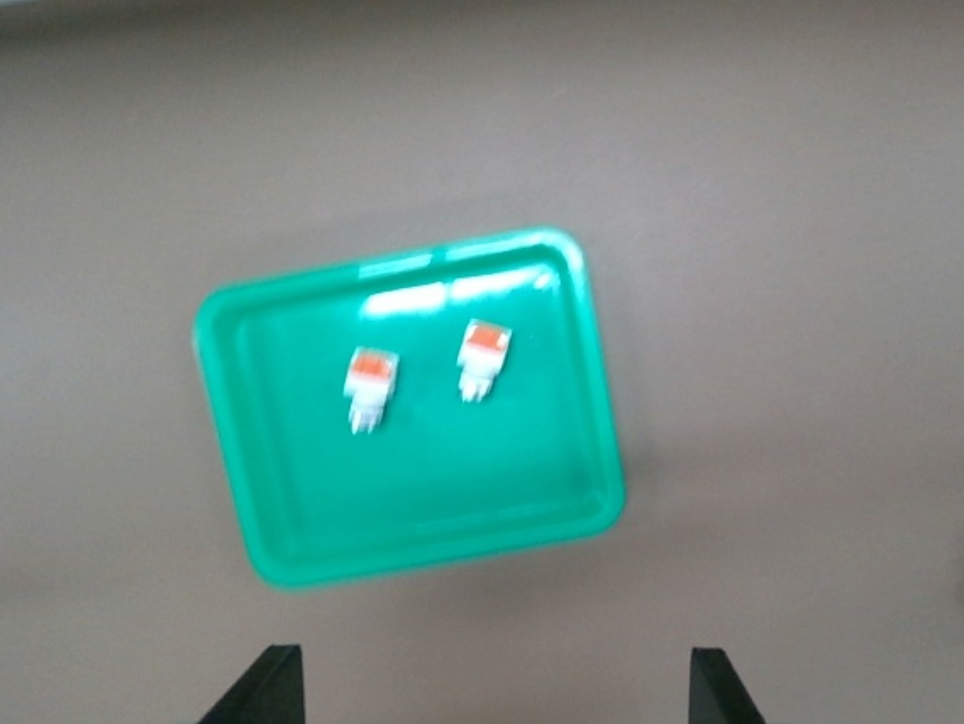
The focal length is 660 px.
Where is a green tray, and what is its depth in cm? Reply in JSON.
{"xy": [514, 470], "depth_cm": 58.5}
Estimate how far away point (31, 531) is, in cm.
59.4
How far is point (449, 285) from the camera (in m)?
0.57
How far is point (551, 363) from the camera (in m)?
0.57
